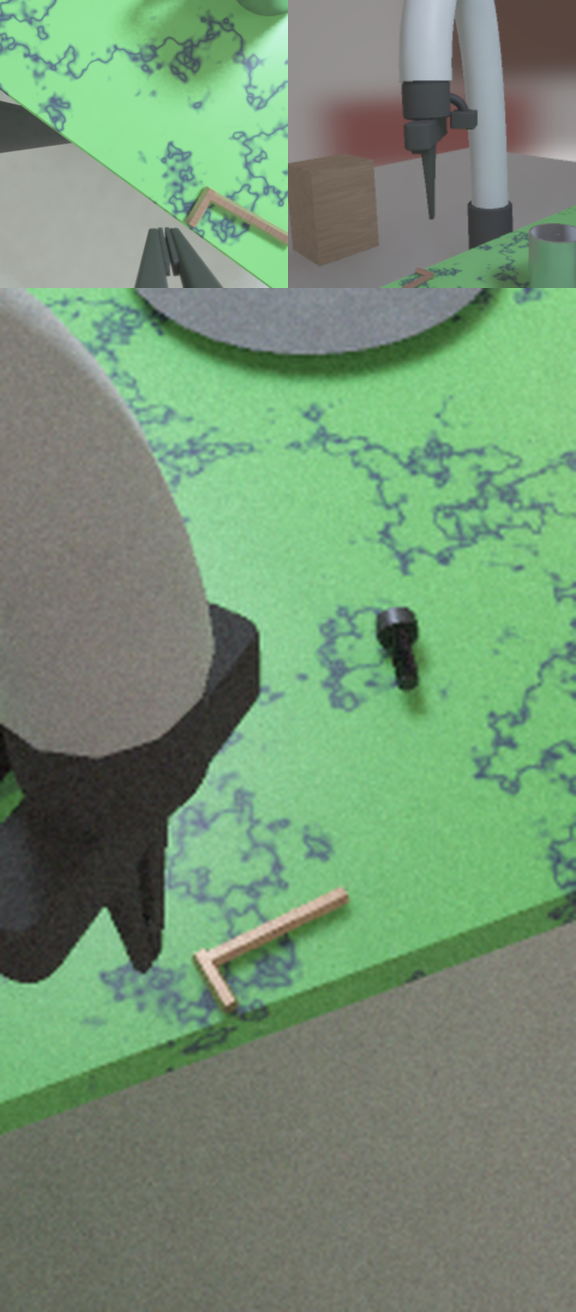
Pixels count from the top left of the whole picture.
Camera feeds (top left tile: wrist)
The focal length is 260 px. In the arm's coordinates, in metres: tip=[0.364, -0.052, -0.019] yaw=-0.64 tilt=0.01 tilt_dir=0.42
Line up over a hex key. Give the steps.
Hex key: at (239, 213)
Where the gripper would land: (155, 197)
Offset right in the picture ≈ 0.063 m
Offset up in the picture ≈ -0.012 m
Picture right, in the arm's axes = (cos(yaw), sin(yaw)) = (cos(-0.64), sin(-0.64)) = (0.802, -0.597)
Picture up, in the arm's axes = (-sin(yaw), cos(yaw)) = (0.597, 0.802)
Move = offset right · picture right + offset up · picture up = 0.063 · (0.802, -0.597) + (-0.012) · (0.597, 0.802) = (0.043, -0.047) m
New position = tip + move = (0.364, -0.052) + (0.043, -0.047) = (0.407, -0.099) m
Distance to move = √(0.043² + (-0.047)²) = 0.064 m
Already lined up (within 0.02 m)? 0.064 ≥ 0.02, so no
